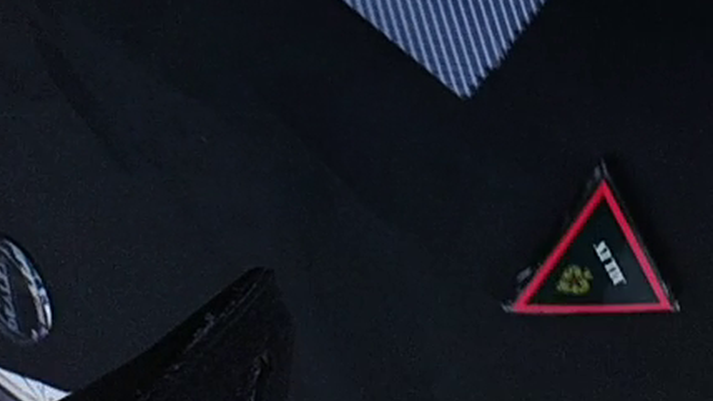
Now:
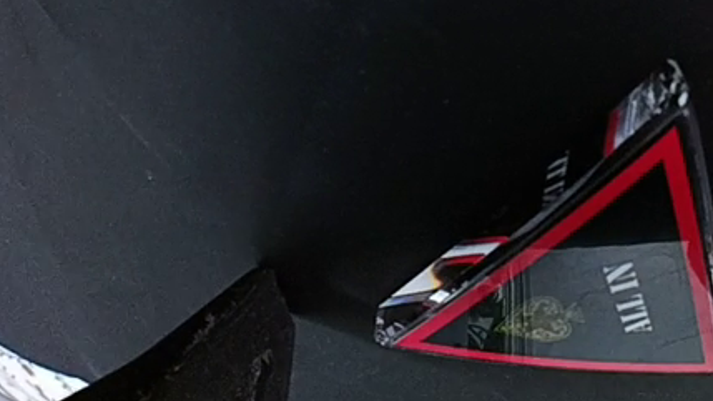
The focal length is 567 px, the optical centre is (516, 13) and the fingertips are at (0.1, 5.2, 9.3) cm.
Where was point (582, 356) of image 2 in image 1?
[598, 300]
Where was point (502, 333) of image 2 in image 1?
[556, 290]
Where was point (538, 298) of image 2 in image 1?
[571, 267]
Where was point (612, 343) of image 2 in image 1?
[610, 292]
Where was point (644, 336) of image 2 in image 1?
[624, 287]
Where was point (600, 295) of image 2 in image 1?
[594, 261]
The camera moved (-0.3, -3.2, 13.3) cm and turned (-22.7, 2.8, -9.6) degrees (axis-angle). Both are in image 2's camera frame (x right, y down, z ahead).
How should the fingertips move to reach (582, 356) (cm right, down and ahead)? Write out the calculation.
Same point in image 1: (598, 300)
Lens distortion: large, but it has little effect on this depth
With the camera's turn undone = (598, 300) rotated by (22.7, -2.8, 9.6) degrees = (537, 60)
Shift in y = 60 - 356 = -296 px
Pixels from centre = 60 - 13 = 47 px
Depth = (focal length * move down - pixels from centre * move ahead) / shift = (567 * (-3.2) - 47 * 13.3) / (-296) = (-1814.4 - 625.1) / (-296) = -2439.5 / (-296) = 8.2 cm
Right of the camera: about 1.1 cm
Down from the camera: about 5.7 cm
Offset = (right, down, depth) - fingertips = (1.1, 5.7, 8.2) - (0.1, 5.2, 9.3) = (1.0, 0.5, -1.1) cm
If I closed now, would that point be between the fingertips? yes
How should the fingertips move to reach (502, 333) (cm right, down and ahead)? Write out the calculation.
Same point in image 1: (556, 290)
Lens distortion: large, but it has little effect on this depth
With the camera's turn undone = (556, 290) rotated by (22.7, -2.8, 9.6) degrees = (501, 47)
Shift in y = 47 - 333 = -286 px
Pixels from centre = 47 - 13 = 34 px
Depth = (focal length * move down - pixels from centre * move ahead) / shift = (567 * (-3.2) - 34 * 13.3) / (-286) = (-1814.4 - 452.2) / (-286) = -2266.6 / (-286) = 7.9 cm
Right of the camera: about -0.2 cm
Down from the camera: about 5.0 cm
Offset = (right, down, depth) - fingertips = (-0.2, 5.0, 7.9) - (0.1, 5.2, 9.3) = (-0.3, -0.2, -1.4) cm
If I closed now, would that point be between the fingertips? yes
